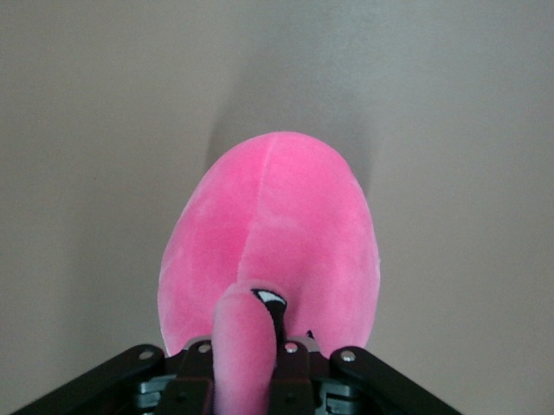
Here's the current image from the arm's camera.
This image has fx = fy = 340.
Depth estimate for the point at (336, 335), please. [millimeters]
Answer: ~159 mm
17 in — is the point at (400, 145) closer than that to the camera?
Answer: yes
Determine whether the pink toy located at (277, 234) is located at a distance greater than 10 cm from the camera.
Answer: yes
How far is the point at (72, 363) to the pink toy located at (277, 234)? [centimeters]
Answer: ~35.4 cm
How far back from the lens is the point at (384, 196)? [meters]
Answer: ~0.313 m
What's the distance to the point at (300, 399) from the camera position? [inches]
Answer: ~3.4 in
